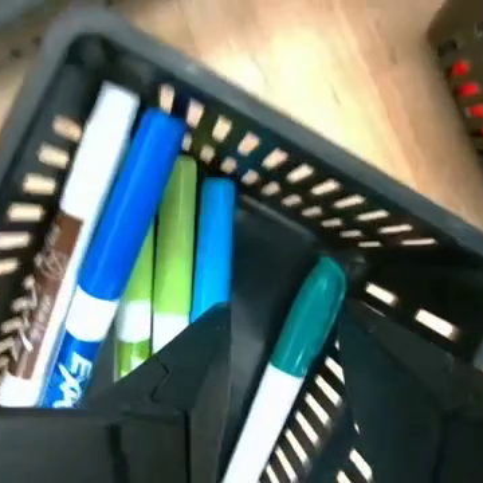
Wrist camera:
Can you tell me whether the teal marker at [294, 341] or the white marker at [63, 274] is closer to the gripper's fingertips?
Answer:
teal marker
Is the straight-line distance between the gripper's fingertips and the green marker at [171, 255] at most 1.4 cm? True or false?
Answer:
False.
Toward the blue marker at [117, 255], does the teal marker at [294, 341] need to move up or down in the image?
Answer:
up
